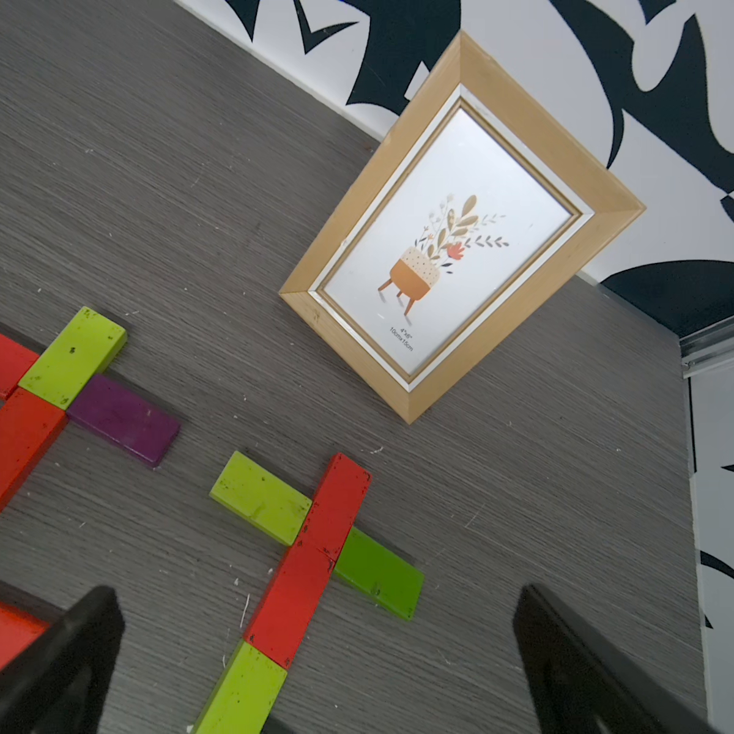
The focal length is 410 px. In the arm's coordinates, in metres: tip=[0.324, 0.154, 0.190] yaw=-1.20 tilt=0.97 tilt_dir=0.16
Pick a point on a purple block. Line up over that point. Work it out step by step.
Purple block: at (109, 408)
Going straight down, the gripper lands at: (240, 598)
Error right in the image ≈ -0.090 m
Error up in the image ≈ 0.093 m
Image right, in the arm's axes = (cos(yaw), sin(yaw)) = (cos(-1.20), sin(-1.20)) = (0.362, -0.932)
Image up, in the arm's axes = (-sin(yaw), cos(yaw)) = (0.932, 0.362)
Move = error right × image right + error up × image up = -0.090 × (0.362, -0.932) + 0.093 × (0.932, 0.362) = (0.054, 0.118) m
Target = tip + move = (0.324, 0.154) + (0.054, 0.118) = (0.378, 0.272) m
Distance to move = √(0.054² + 0.118²) = 0.130 m
Lined up before the move (within 0.02 m)? 0.130 ≥ 0.02, so no
